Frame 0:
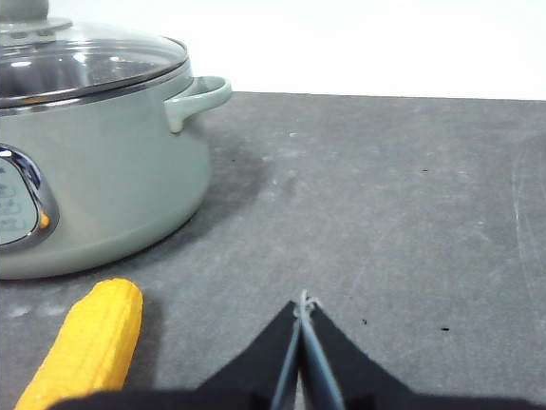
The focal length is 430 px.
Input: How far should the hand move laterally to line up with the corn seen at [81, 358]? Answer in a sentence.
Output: That's 4.6 in to the left.
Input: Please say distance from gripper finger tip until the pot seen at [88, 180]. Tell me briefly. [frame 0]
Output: 8.4 in, roughly.
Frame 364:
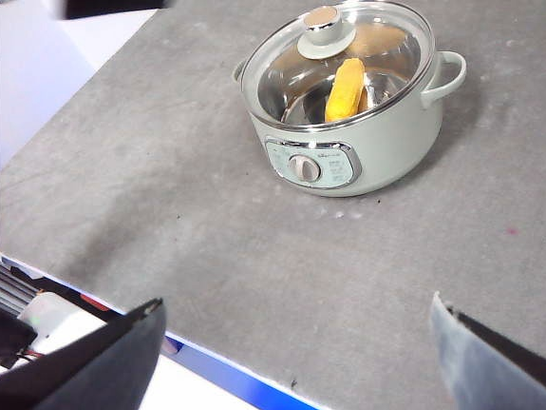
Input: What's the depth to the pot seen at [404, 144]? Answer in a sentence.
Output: The camera is 19.5 in from the pot seen at [404, 144].
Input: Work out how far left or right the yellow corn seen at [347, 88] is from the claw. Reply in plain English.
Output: For the yellow corn seen at [347, 88]: 2.0 in to the right.
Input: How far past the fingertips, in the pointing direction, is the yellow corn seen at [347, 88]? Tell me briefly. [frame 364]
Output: 16.4 in in the pointing direction.
